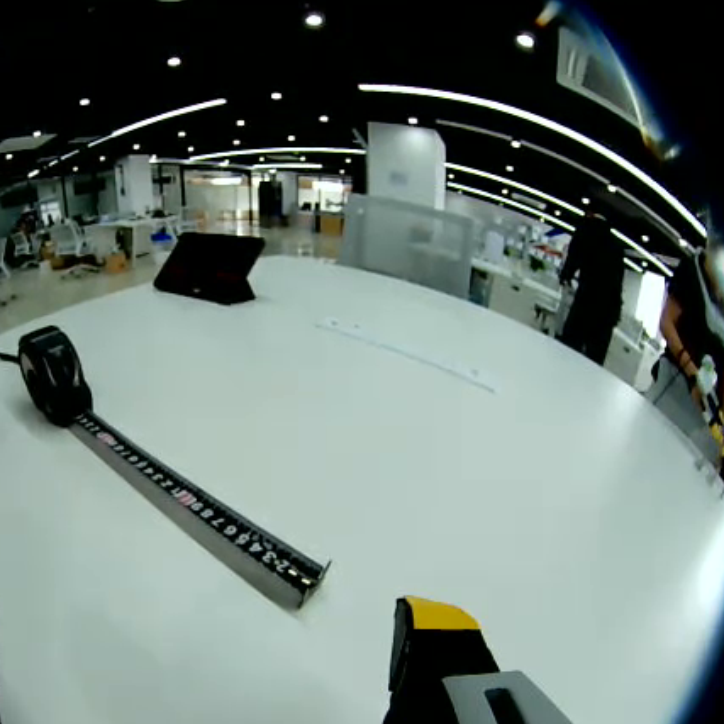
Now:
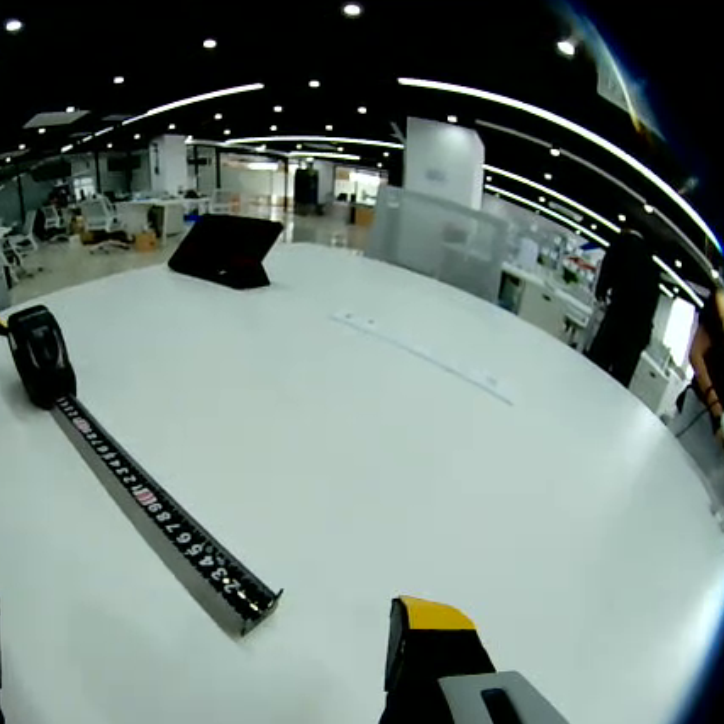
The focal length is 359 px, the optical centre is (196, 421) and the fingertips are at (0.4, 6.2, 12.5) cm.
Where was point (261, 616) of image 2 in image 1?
[313, 588]
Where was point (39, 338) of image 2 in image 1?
[57, 357]
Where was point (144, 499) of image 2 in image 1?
[185, 500]
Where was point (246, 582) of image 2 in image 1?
[295, 560]
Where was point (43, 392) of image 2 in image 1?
[60, 410]
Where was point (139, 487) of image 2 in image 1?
[178, 490]
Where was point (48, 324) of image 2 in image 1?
[63, 343]
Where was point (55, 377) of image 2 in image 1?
[72, 395]
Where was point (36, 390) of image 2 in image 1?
[53, 409]
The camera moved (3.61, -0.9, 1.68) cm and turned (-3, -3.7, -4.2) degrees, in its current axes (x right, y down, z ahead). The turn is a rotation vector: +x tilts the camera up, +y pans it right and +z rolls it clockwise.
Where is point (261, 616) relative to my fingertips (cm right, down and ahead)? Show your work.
Same point in image 1: (313, 588)
Lens distortion: too large to triangulate
Depth by eye ~ 15.5 cm
Right of the camera ~ 3.2 cm
Down from the camera ~ 9.5 cm
From the fingertips = (right, down, depth) - fingertips = (3.2, 9.5, 15.5) - (0.4, 6.2, 12.5) = (2.8, 3.3, 3.0) cm
Between the fingers? no
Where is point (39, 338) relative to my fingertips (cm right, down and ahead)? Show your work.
Same point in image 1: (57, 357)
Lens distortion: too large to triangulate
Depth by eye ~ 28.8 cm
Right of the camera ~ -13.7 cm
Down from the camera ~ -7.3 cm
From the fingertips = (right, down, depth) - fingertips = (-13.7, -7.3, 28.8) - (0.4, 6.2, 12.5) = (-14.1, -13.5, 16.3) cm
Between the fingers? no
